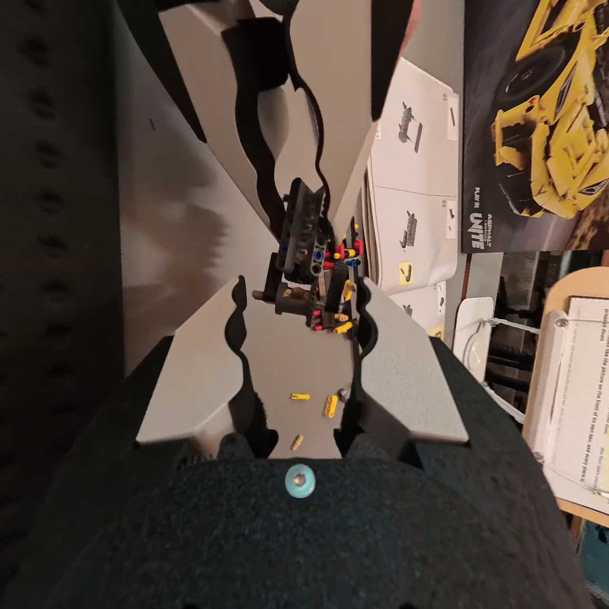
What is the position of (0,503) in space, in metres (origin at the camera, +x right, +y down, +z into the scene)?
(-0.151, 0.099, 0.127)

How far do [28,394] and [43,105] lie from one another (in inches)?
5.46

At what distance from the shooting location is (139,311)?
0.169 meters

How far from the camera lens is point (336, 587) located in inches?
1.49

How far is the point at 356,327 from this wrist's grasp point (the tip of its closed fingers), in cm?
15.0

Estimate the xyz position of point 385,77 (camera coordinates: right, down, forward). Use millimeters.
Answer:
(26, -74, 83)

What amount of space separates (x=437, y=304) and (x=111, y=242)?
40.8cm

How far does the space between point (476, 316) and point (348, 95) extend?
0.534 metres

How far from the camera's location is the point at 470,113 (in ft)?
1.216

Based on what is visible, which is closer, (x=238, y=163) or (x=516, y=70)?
(x=238, y=163)

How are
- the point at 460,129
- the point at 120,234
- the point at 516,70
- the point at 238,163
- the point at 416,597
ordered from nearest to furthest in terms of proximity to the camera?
the point at 416,597 < the point at 238,163 < the point at 120,234 < the point at 516,70 < the point at 460,129

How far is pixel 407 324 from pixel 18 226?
0.586 ft

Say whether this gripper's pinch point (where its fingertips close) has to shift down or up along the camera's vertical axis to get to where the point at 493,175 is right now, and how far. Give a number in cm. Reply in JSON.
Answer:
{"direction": "up", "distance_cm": 17.2}

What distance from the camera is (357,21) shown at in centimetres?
7.5

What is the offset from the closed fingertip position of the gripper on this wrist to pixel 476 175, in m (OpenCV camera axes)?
(0.260, -0.180, 0.234)

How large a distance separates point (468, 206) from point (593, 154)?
13.5 cm

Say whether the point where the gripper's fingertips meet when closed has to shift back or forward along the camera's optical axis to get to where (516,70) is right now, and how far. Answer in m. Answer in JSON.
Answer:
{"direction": "forward", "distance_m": 0.169}

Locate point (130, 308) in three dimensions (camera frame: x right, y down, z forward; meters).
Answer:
(-0.113, 0.003, 0.167)

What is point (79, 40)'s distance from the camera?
0.123 m

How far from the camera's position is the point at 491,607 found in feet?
0.119

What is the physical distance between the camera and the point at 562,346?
0.337 m

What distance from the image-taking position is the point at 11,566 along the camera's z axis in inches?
5.22

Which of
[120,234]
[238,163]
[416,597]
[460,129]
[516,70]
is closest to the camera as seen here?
[416,597]

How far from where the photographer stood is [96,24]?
12.7 centimetres

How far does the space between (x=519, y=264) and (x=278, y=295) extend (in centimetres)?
342.1
